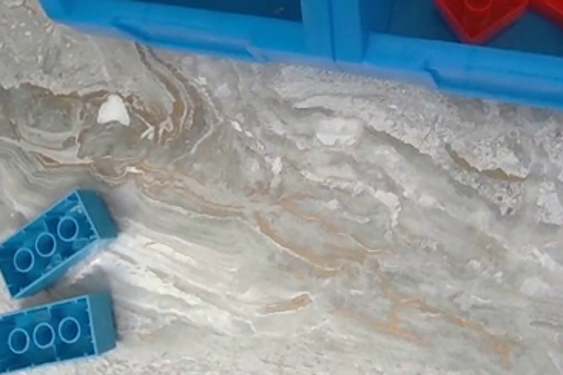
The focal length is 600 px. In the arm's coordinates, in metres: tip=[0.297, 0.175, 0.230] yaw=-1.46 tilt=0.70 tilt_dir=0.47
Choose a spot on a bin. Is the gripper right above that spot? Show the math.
Bin: pixel (229, 28)
Spot straight below the gripper: (407, 269)
Error right in the picture ≈ -0.068 m
Error up in the picture ≈ 0.110 m
Picture right, in the arm's axes = (cos(yaw), sin(yaw)) = (cos(-1.46), sin(-1.46)) = (0.111, -0.994)
Picture up, in the arm's axes = (-sin(yaw), cos(yaw)) = (0.994, 0.111)
Move = error right × picture right + error up × picture up = -0.068 × (0.111, -0.994) + 0.110 × (0.994, 0.111) = (0.102, 0.080) m
Target = tip + move = (0.297, 0.175) + (0.102, 0.080) = (0.399, 0.255) m
Length of the move = √(0.102² + 0.080²) = 0.130 m
Lined up (within 0.02 m)? 0.130 ≥ 0.02, so no
